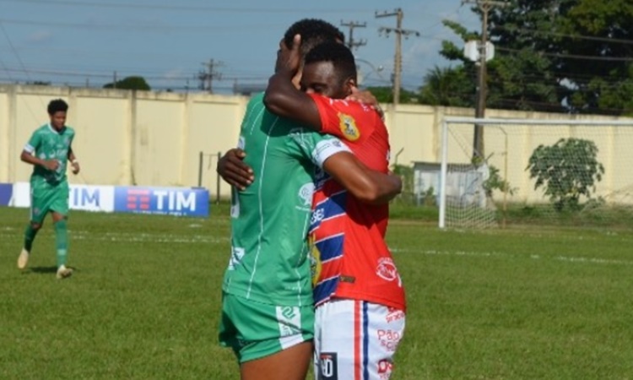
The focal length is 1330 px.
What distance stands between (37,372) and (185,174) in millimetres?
47742

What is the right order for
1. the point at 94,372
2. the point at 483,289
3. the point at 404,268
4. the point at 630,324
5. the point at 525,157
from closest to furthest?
the point at 94,372 → the point at 630,324 → the point at 483,289 → the point at 404,268 → the point at 525,157

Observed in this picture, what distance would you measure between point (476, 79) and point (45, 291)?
64179 mm

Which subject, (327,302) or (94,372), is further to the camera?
(94,372)

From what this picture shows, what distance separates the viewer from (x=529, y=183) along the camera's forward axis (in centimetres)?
3419

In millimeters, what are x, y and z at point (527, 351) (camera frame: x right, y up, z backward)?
(1640, -1259, -10391)

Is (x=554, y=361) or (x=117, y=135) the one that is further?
(x=117, y=135)

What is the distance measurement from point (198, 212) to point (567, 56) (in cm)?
4419

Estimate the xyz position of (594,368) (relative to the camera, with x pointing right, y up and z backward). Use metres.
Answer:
(2.02, -1.30, -9.68)

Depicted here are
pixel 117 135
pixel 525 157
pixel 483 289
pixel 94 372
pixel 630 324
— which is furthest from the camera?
pixel 117 135

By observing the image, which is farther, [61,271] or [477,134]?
[477,134]

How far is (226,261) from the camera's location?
62.7 ft

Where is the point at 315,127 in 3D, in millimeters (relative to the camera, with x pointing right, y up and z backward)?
(-5, 231, -4969)

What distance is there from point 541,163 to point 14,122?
26.5m

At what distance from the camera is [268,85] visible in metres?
5.08

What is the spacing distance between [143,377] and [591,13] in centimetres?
7065

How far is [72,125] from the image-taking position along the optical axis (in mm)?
54562

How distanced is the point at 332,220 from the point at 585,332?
7.30 m

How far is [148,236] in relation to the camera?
2516 cm

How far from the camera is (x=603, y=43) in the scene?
78.9 m

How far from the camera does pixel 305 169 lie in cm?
508

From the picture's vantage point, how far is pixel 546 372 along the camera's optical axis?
31.0 ft

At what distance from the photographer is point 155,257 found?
1936 centimetres
